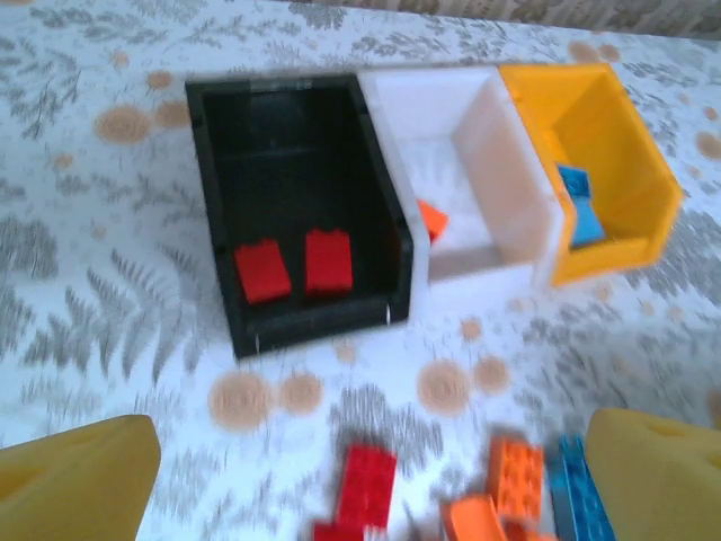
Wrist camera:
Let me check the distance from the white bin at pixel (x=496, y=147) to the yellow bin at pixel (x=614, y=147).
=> The straight-line distance between the white bin at pixel (x=496, y=147) and the yellow bin at pixel (x=614, y=147) is 4.8 inches.
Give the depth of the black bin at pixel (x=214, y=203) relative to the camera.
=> Looking through the camera, the black bin at pixel (x=214, y=203) is about 10.1 inches away.
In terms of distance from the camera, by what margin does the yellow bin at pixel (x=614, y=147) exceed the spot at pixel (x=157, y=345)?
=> Along the viewing axis, the yellow bin at pixel (x=614, y=147) lies beyond the spot at pixel (x=157, y=345) by 3.6 inches.
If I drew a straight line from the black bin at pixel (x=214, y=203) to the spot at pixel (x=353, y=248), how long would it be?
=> distance from the black bin at pixel (x=214, y=203) to the spot at pixel (x=353, y=248) is roughly 4.7 inches
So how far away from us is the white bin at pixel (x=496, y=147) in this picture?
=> From the lens, the white bin at pixel (x=496, y=147) is about 14.0 inches away.
